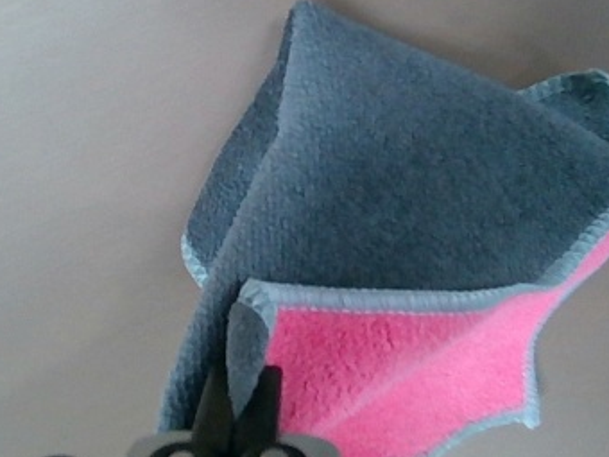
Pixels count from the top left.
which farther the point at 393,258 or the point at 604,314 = The point at 604,314
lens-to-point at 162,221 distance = 23.9 centimeters
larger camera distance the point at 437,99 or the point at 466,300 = The point at 437,99
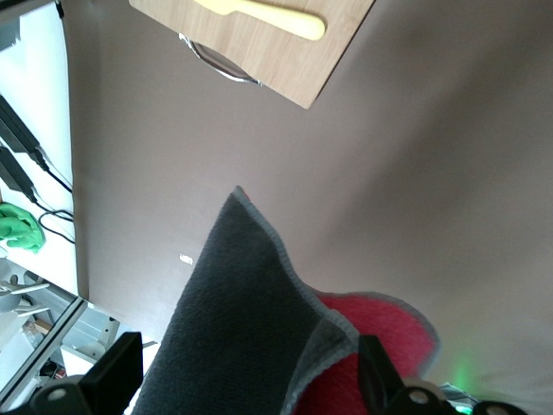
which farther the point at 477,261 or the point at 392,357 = The point at 477,261
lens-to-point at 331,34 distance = 36.7 centimeters
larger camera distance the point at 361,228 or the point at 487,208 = The point at 361,228
